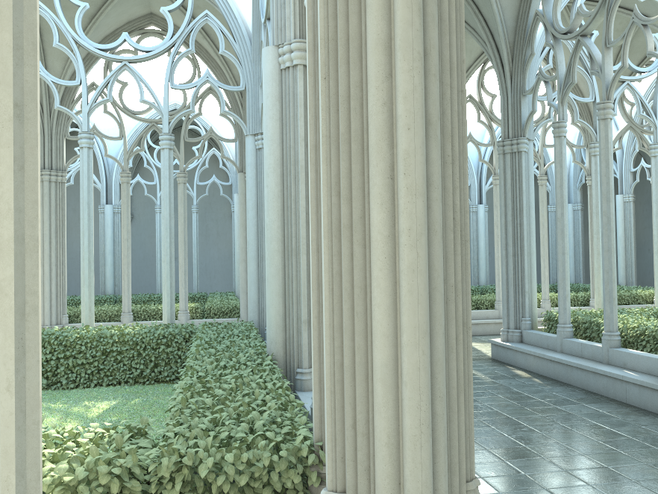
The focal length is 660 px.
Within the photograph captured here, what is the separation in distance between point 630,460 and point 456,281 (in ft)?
13.1

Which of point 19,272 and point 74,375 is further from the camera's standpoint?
point 74,375

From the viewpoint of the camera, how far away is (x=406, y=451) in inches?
109

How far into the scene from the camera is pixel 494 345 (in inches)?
484

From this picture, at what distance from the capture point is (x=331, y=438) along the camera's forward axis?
2.98m

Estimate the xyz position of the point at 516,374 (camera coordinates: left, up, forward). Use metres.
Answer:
(-3.04, -2.06, 10.61)

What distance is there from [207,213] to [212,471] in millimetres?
25390

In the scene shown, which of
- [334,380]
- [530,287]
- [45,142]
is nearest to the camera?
[334,380]

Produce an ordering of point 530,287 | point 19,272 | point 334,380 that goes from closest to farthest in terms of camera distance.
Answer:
point 19,272, point 334,380, point 530,287

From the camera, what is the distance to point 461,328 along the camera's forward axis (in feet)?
9.93

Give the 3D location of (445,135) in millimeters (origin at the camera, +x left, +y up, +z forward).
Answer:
(-531, 510, 3011)

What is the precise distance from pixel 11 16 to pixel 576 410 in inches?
289

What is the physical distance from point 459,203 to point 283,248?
3840 mm

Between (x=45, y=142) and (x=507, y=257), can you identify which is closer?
(x=507, y=257)

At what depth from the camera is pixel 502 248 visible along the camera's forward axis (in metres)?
12.1

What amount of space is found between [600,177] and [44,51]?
1188cm

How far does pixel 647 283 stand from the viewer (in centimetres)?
2805

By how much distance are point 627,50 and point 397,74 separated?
7.41m

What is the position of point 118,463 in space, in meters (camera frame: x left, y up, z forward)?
(0.99, -1.02, 3.15)

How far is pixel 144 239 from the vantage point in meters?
27.8

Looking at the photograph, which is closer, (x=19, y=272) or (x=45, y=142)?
(x=19, y=272)

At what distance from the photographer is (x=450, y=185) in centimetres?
301

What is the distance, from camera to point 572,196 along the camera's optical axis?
26.4 metres
